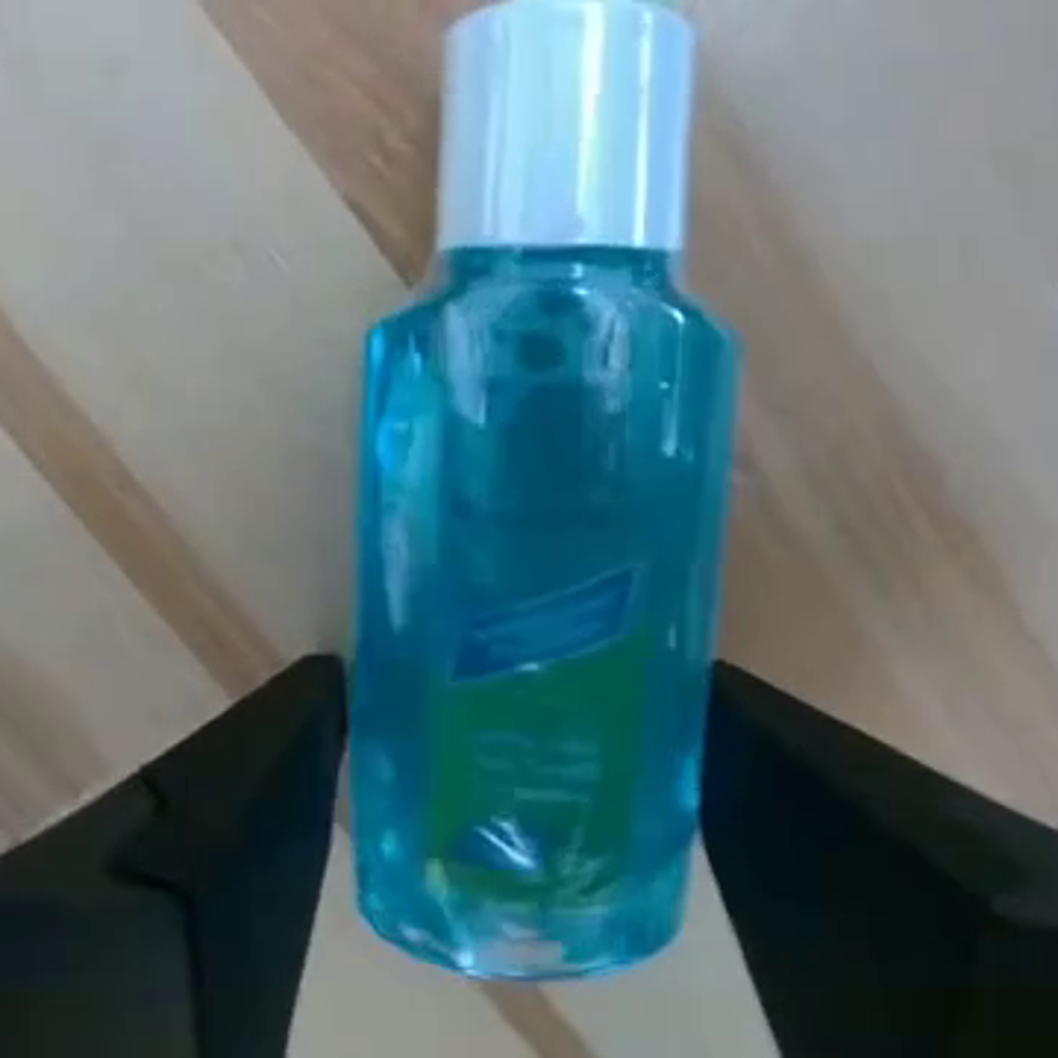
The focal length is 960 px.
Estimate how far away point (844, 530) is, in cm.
10.2
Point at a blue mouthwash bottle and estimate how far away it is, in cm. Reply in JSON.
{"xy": [548, 407], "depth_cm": 8.2}
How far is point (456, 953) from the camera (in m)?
0.090
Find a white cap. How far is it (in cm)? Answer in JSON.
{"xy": [568, 69], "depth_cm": 8.0}
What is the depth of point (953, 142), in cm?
9.4
